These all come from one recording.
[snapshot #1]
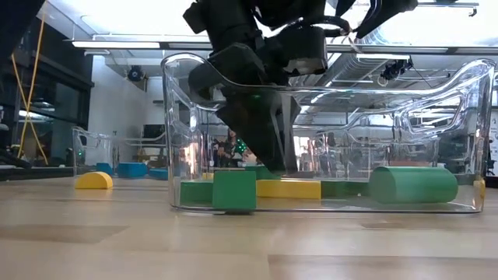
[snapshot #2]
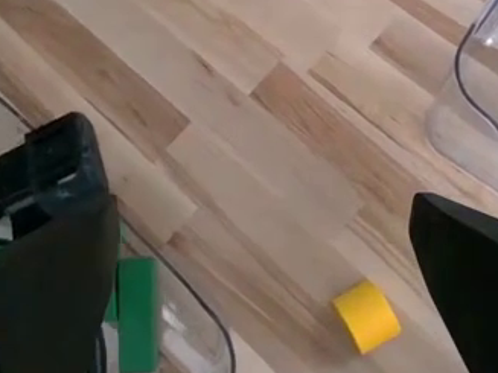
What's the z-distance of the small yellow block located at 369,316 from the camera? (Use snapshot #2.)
around 31.4 cm

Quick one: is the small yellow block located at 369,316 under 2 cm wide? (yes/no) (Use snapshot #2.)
no

